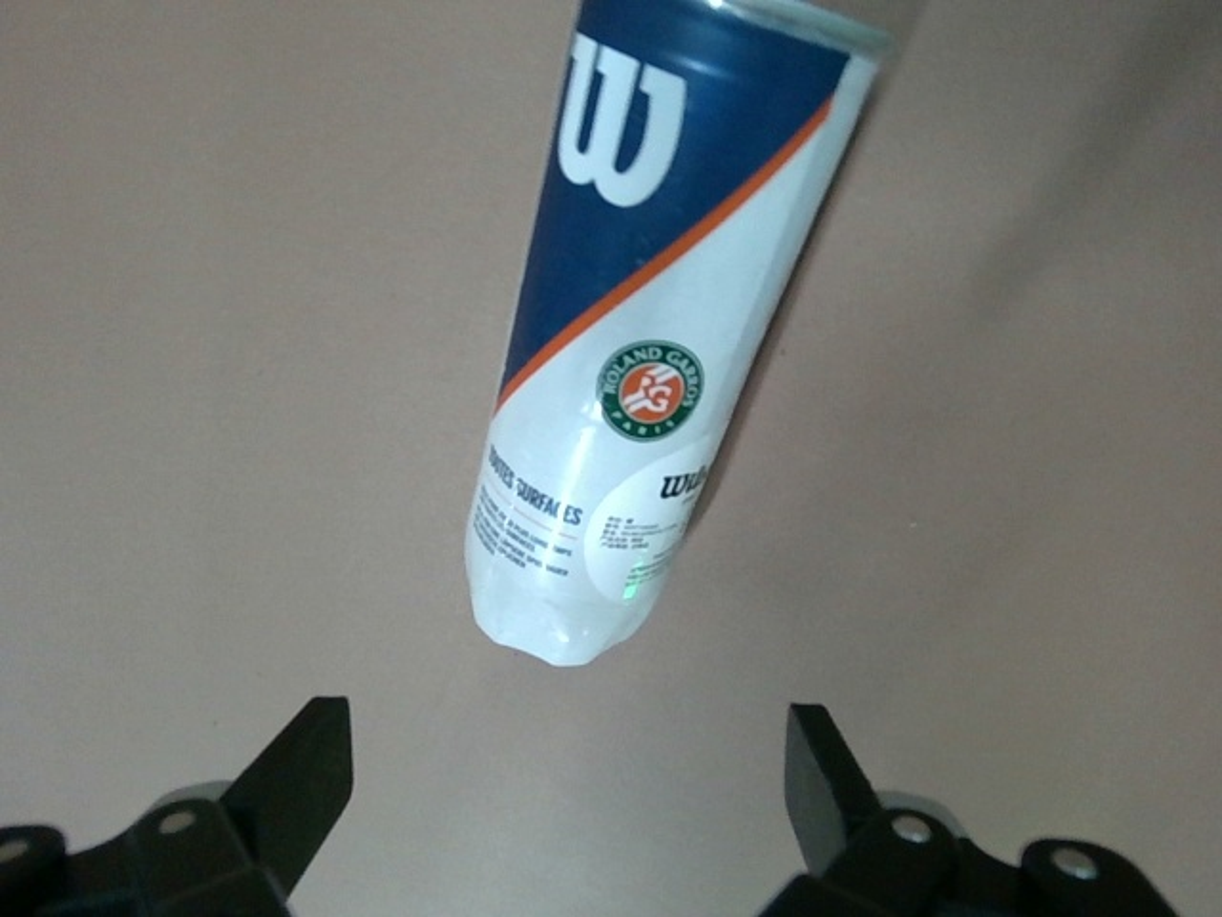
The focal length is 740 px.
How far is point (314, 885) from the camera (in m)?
0.524
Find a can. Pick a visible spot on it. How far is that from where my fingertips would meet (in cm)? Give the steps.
Where the fingertips would meet: at (570, 746), depth ≈ 16.4 cm
Can: at (707, 119), depth ≈ 15.9 cm
Forward = object depth - fingertip depth = 15.9 - 16.4 = -0.5 cm
Right of the fingertips ≈ 3.0 cm
Down from the fingertips ≈ -13.7 cm
Distance = √(forward² + right² + down²) = √((-0.5)² + 3.0² + (-13.7)²) = 14.0 cm
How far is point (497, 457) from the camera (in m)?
0.227
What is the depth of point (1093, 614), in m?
0.278
